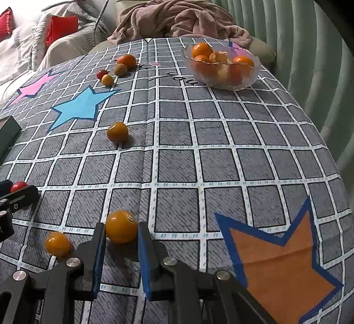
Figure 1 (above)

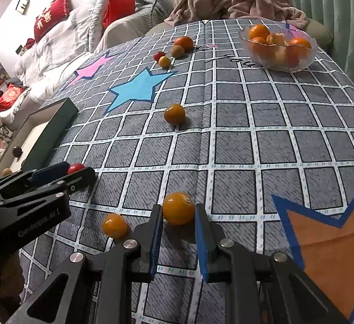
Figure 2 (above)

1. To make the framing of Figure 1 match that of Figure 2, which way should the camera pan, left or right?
left
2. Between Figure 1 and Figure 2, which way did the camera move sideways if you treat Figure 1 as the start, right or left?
left
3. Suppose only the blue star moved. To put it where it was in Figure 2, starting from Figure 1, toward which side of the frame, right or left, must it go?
right
